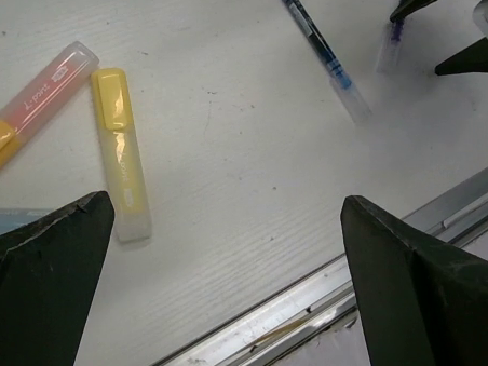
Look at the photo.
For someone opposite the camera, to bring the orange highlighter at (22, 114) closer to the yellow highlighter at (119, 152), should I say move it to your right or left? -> Left
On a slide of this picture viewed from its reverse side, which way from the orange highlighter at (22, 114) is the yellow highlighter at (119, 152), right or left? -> Left
